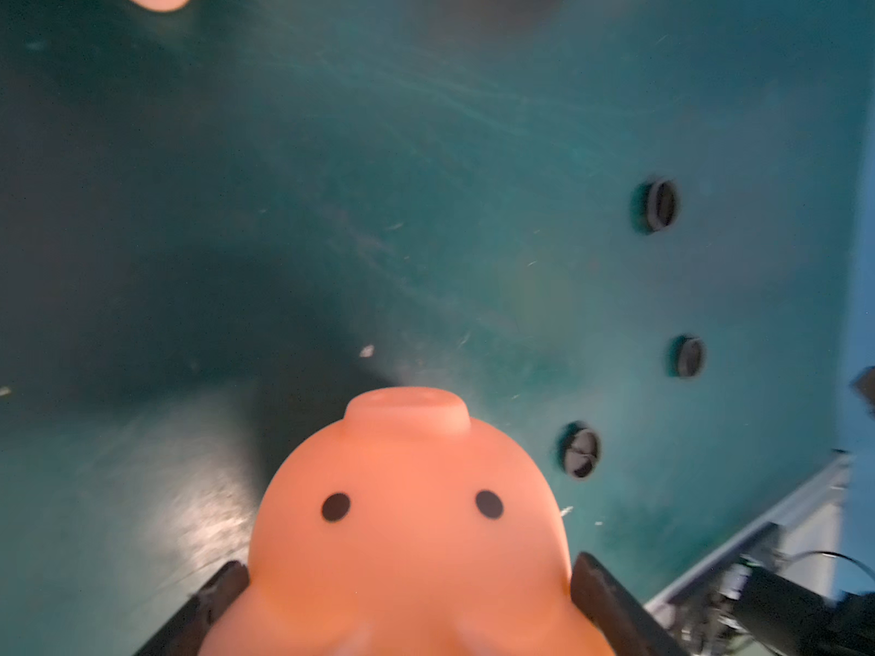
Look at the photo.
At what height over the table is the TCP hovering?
9.0 cm
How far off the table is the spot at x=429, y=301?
0.0 cm
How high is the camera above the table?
16.8 cm
